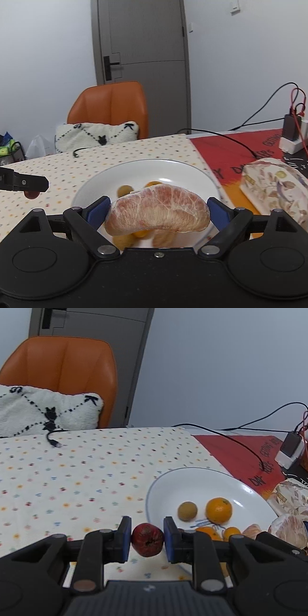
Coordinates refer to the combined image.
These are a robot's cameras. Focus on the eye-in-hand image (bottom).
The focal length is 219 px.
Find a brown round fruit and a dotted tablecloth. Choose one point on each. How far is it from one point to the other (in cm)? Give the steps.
Brown round fruit: pixel (188, 511), depth: about 28.2 cm
Dotted tablecloth: pixel (18, 480), depth: about 28.6 cm
Difference in the image plane: about 25.1 cm
Depth difference = 28.6 - 28.2 = 0.4 cm
Total distance = sqrt(difference in the image plane^2 + depth difference^2) = sqrt(25.1^2 + 0.4^2) = 25.1 cm
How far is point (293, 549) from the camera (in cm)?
14.3
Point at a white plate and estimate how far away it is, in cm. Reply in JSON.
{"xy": [171, 481], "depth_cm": 31.5}
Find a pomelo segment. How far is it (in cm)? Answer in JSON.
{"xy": [288, 532], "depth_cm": 18.9}
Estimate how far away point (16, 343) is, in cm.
108.5
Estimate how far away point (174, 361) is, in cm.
127.9
